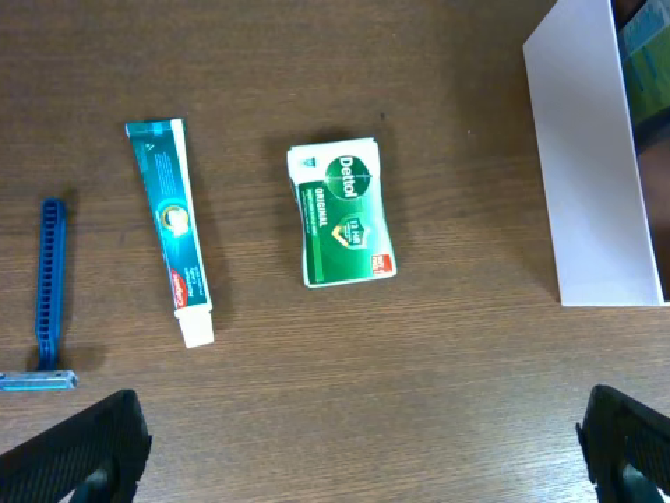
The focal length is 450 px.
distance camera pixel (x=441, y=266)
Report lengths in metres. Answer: 0.30 m
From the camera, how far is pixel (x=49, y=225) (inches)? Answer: 11 in
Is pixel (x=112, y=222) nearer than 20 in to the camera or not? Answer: yes
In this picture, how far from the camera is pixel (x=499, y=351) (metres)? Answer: 0.29 m
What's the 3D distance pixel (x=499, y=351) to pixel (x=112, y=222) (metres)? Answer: 0.26 m
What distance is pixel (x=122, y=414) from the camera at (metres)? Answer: 0.09 m
